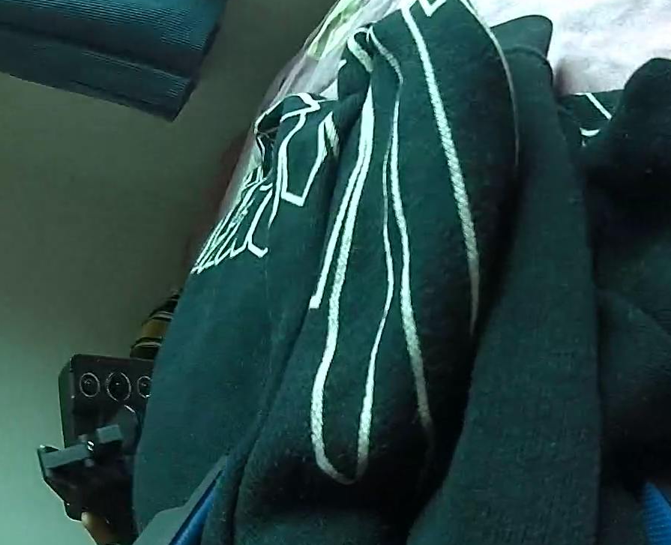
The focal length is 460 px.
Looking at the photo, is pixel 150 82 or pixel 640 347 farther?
pixel 150 82

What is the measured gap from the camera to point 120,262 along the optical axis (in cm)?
125.2

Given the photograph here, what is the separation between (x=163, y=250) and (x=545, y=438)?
1.36 meters

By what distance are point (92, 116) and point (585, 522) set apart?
1147 millimetres

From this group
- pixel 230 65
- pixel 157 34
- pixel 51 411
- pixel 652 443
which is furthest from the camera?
pixel 51 411

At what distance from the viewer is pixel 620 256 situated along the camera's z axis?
0.10 m

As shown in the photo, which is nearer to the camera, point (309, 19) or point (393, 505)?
point (393, 505)

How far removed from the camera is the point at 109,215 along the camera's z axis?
1.24 meters

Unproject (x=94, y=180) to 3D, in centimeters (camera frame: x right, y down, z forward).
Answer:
(-69.6, -27.7, 117.2)

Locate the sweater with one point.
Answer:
(445,354)

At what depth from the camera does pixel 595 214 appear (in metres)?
0.11

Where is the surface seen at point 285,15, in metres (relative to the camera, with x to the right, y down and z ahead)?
(-0.097, -0.407, 0.649)

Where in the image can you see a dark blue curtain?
(33, 24)

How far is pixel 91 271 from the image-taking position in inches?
47.49

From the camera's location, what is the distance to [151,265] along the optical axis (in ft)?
4.26

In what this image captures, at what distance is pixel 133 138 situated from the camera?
0.99 metres

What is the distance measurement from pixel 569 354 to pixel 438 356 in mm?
26

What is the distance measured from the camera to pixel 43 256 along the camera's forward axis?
3.734 feet

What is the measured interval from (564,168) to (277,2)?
67.9 cm
